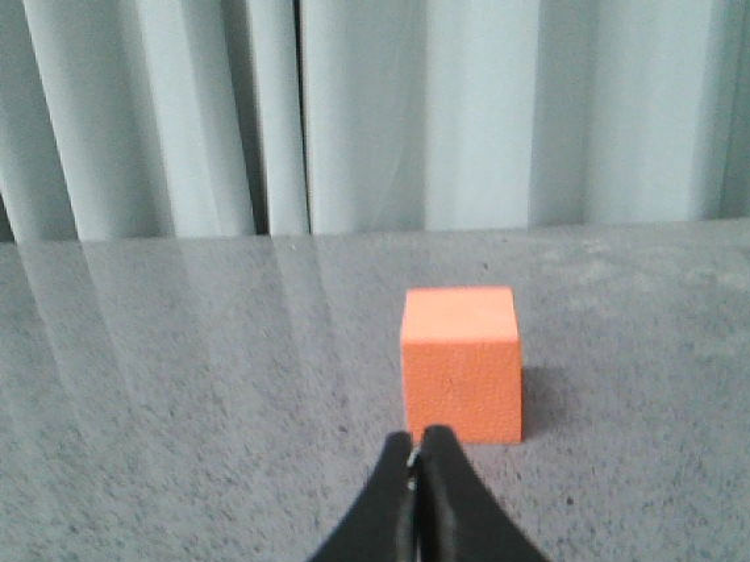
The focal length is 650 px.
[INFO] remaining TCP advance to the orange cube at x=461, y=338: 19.0 centimetres
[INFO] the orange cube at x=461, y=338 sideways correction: 1.7 centimetres to the right
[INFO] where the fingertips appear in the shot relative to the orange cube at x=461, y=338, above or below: below
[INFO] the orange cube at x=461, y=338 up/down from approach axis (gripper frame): 5.7 centimetres down
